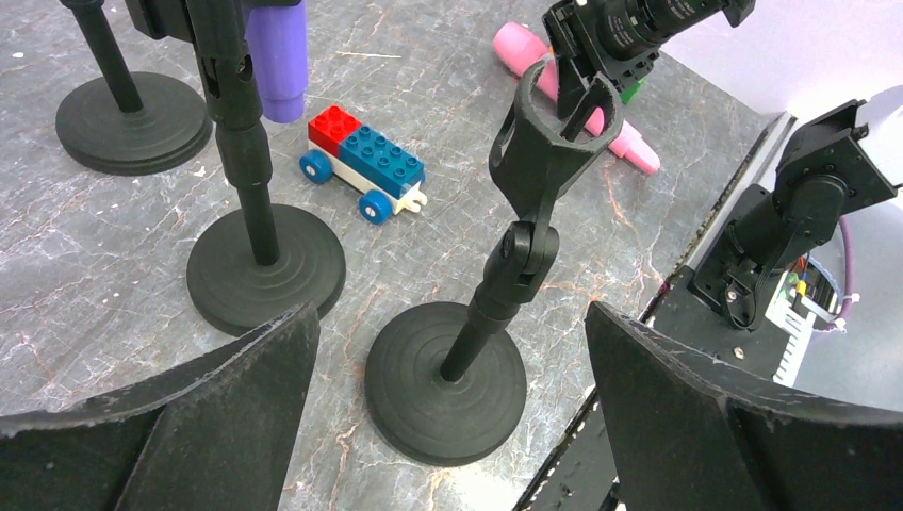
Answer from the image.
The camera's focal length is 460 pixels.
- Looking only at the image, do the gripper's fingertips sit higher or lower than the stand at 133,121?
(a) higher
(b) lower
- b
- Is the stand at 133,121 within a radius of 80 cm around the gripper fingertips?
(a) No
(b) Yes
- b
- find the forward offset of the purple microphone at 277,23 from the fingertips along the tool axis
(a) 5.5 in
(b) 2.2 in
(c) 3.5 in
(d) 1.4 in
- a
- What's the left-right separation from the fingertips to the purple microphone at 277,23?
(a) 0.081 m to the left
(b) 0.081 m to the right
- a
